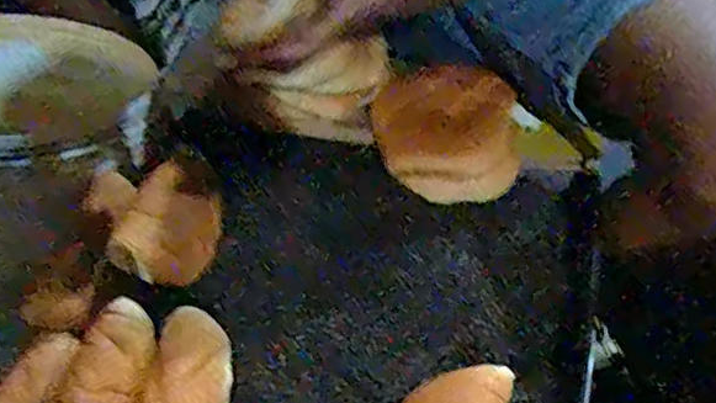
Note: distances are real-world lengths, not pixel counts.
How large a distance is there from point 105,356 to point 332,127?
33.0 cm

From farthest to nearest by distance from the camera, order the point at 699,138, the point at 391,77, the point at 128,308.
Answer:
the point at 391,77 → the point at 699,138 → the point at 128,308

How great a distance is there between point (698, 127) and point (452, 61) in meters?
0.23

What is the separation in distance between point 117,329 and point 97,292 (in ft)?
0.16

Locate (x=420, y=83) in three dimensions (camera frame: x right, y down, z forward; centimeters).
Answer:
(6.2, -11.5, 72.2)

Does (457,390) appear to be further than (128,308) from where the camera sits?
No

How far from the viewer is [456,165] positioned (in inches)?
26.89

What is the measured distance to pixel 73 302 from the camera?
578 mm

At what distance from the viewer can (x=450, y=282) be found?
638 mm

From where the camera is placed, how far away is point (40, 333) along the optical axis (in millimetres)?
577

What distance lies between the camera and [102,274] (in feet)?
1.89

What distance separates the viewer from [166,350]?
0.54 meters

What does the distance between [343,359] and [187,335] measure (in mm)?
130

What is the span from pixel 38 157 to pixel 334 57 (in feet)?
0.92

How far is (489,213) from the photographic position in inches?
26.42

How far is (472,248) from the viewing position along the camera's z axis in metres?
0.66

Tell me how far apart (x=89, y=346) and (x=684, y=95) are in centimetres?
53.5

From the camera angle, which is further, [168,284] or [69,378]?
[168,284]

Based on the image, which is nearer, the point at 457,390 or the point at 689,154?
the point at 457,390

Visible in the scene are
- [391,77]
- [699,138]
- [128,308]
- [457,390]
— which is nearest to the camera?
[457,390]

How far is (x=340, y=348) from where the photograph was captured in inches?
23.18

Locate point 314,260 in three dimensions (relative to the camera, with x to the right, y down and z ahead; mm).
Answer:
(-40, 56, 642)

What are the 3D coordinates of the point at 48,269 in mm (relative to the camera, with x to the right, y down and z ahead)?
(-252, 56, 562)
